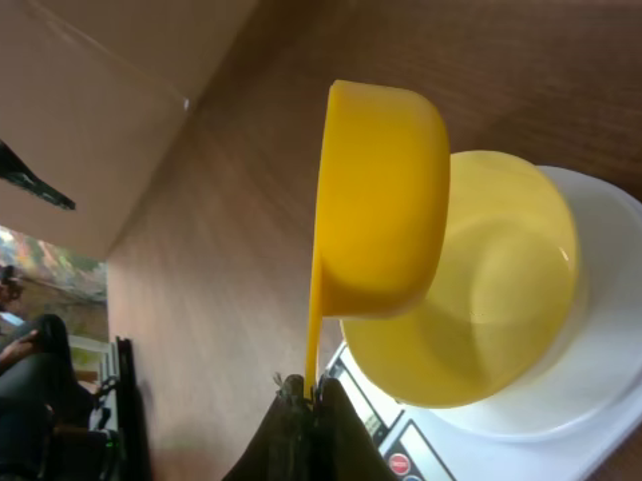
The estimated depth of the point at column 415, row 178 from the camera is 99 mm.
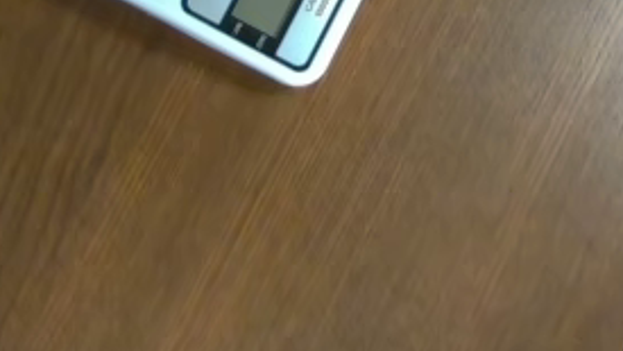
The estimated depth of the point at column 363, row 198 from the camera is 309 mm.
